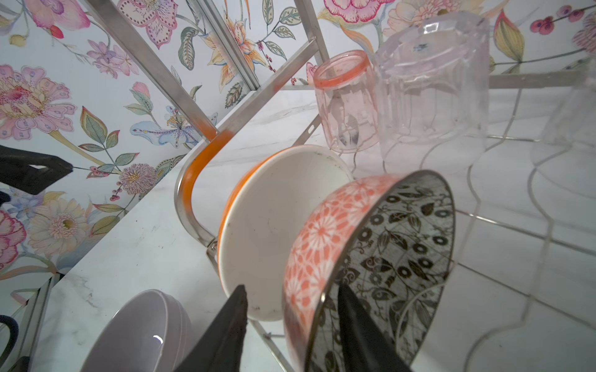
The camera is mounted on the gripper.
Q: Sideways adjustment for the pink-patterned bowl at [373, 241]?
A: 0.062 metres to the right.
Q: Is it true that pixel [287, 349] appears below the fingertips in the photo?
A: Yes.
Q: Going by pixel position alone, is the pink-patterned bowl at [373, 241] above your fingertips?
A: Yes.
